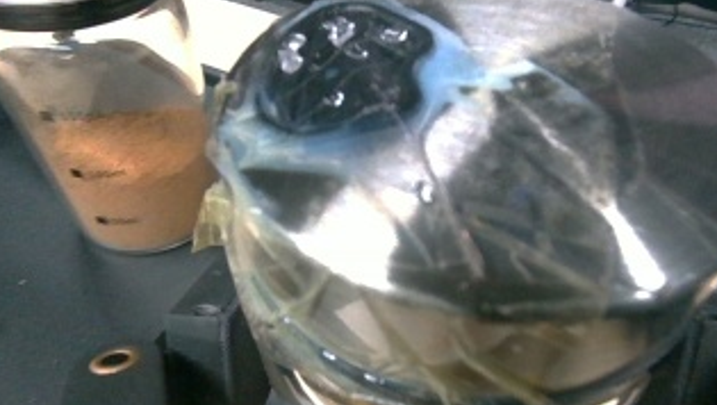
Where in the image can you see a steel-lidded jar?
(479, 230)

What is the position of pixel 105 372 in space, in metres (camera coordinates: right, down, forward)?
(-0.032, 0.022, 0.064)

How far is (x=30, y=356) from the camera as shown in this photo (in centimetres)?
16.5

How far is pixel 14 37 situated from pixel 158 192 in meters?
0.06

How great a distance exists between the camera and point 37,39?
136 millimetres

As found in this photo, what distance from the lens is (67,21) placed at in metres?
0.14

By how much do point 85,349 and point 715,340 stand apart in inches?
6.91

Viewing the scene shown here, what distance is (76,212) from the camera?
0.18m

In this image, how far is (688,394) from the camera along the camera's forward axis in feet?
0.23

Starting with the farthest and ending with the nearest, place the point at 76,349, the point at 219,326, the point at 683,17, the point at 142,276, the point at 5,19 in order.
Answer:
the point at 683,17
the point at 142,276
the point at 76,349
the point at 5,19
the point at 219,326

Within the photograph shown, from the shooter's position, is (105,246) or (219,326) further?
(105,246)

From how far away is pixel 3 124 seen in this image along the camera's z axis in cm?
25.6

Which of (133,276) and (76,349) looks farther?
(133,276)

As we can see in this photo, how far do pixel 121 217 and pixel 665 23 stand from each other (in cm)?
205.2

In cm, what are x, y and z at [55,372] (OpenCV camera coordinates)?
(-9.7, 5.5, 16.1)

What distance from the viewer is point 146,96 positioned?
0.506 ft

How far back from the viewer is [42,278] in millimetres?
187
